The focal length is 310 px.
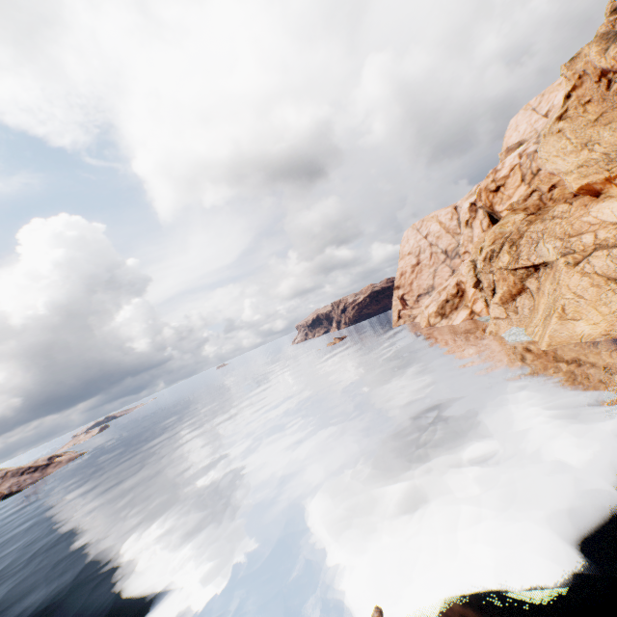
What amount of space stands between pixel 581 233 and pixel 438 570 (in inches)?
1600

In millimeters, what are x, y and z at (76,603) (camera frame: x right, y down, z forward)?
(-18589, 23614, 24734)

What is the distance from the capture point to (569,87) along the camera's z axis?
34812 millimetres

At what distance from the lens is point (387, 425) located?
31.8m

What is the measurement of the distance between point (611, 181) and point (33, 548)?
84.4 m

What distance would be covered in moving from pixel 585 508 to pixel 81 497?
72.1m

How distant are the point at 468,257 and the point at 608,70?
147ft

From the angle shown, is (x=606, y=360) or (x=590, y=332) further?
(x=590, y=332)

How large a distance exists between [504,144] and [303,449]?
8900 cm

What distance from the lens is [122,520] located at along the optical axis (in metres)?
37.3

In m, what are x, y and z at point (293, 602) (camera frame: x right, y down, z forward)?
(-0.79, 15.60, 16.39)

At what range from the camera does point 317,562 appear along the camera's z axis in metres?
18.3

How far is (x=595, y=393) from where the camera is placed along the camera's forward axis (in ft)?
73.8

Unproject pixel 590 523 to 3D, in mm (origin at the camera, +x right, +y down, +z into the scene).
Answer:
(12633, 9609, 13820)

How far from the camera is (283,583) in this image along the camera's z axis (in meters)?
17.8

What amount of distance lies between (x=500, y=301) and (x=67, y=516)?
74014 mm

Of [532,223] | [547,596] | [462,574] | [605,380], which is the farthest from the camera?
[532,223]

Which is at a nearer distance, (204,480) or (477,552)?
(477,552)

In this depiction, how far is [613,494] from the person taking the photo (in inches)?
577

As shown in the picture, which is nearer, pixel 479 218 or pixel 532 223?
pixel 532 223

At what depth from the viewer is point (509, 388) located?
28250 mm

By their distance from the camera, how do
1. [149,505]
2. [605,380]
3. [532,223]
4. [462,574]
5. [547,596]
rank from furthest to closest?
[532,223]
[149,505]
[605,380]
[462,574]
[547,596]

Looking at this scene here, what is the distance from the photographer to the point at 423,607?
13367mm
